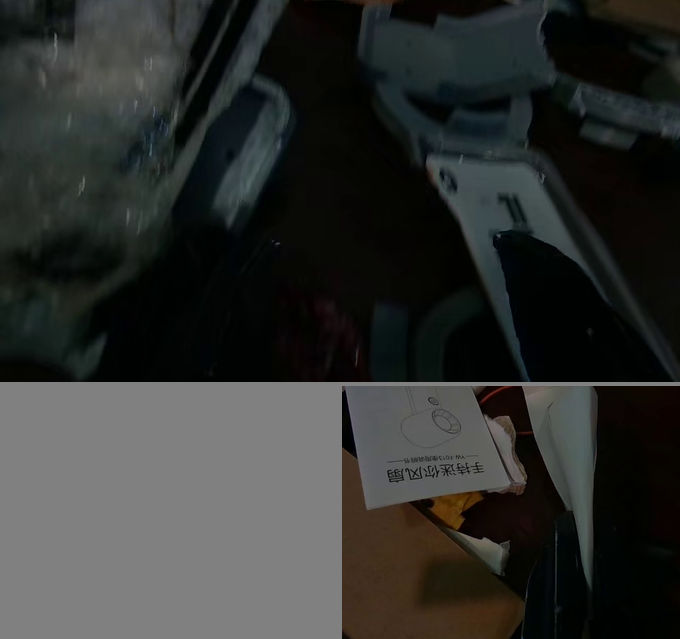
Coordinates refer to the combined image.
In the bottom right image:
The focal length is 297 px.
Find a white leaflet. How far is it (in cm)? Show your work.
Position in the image: (423, 419)
Opposite edges: (351, 420), (474, 396)
Apparent size = √((474 − 351)² + (420 − 396)²) = 125 px
Physical size ≈ 5.7 cm
Depth = focal length × physical size / apparent size = 297 × 5.7 / 125 = 13.5 cm
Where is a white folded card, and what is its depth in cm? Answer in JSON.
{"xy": [569, 462], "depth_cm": 9.7}
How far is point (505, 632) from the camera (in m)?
0.097
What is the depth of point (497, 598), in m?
0.103
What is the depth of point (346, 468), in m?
0.113
